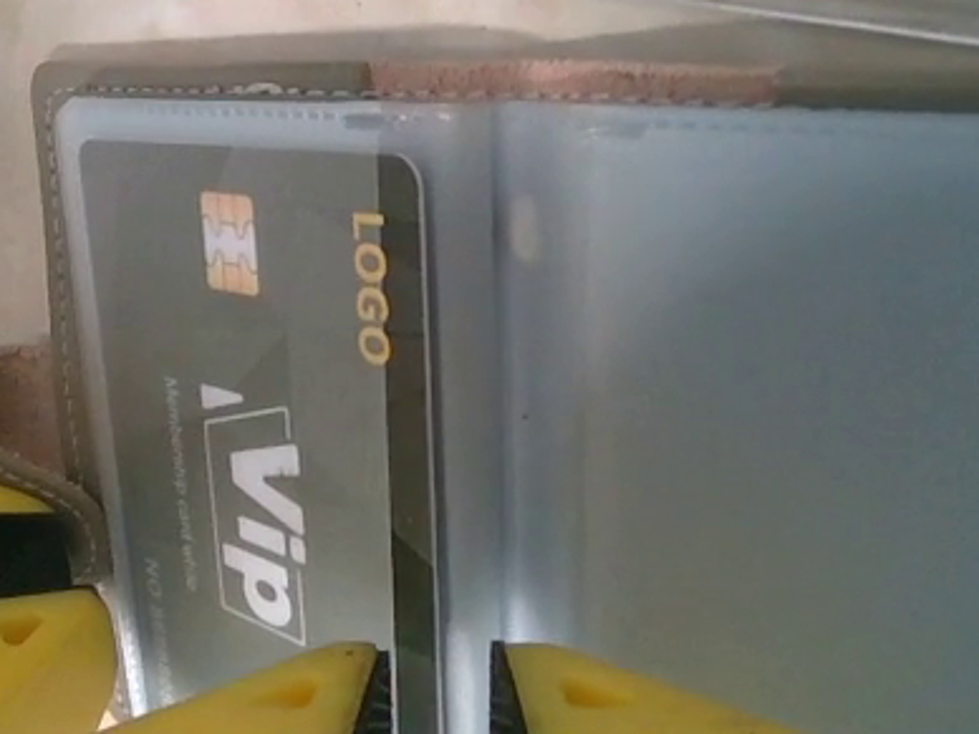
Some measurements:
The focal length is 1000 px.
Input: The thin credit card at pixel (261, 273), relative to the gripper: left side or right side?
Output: left
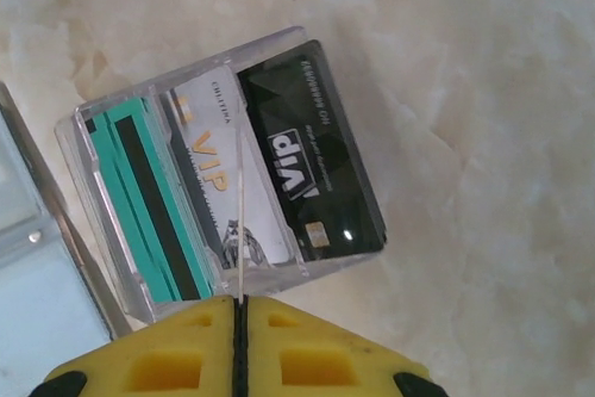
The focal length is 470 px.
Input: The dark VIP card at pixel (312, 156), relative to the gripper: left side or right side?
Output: right
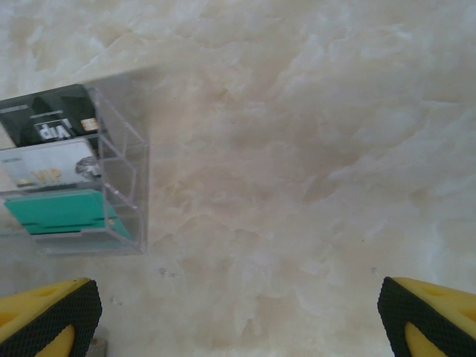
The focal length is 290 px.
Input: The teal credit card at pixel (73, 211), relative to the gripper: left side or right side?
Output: left
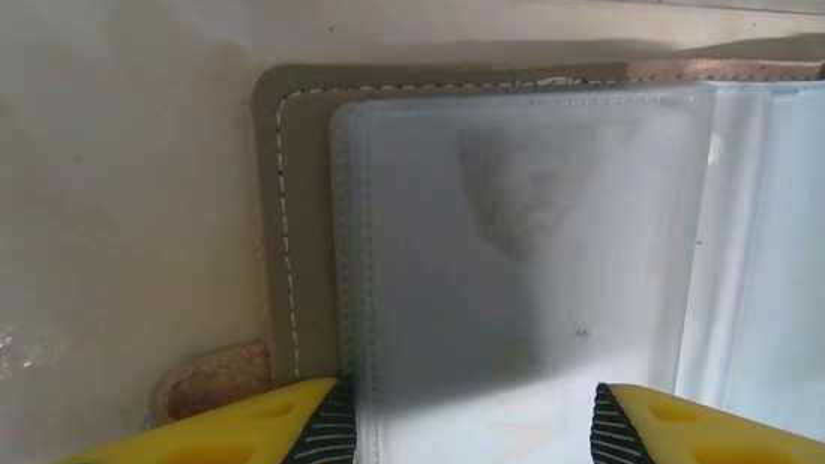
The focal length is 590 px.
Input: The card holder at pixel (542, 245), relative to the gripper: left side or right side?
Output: right
